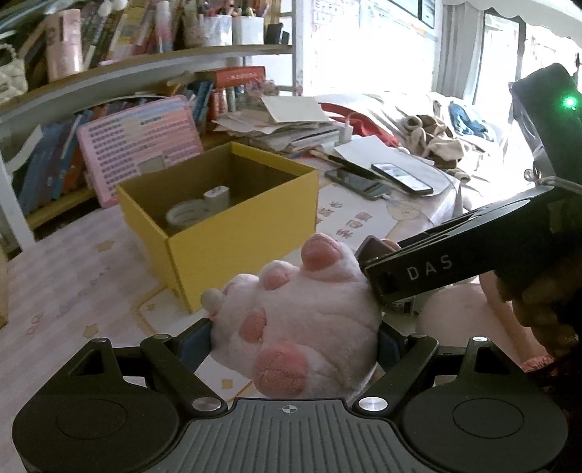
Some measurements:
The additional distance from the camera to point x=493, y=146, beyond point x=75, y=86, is 181.1 centimeters.
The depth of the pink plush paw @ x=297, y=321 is 10.8 centimeters.
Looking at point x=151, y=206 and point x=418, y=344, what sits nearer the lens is point x=418, y=344.
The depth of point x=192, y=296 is 32.2 centimeters.
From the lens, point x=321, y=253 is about 12.2 centimeters away.
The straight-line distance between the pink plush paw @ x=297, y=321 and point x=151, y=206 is 42.1 centimeters.
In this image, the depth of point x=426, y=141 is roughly 165.0 centimeters.
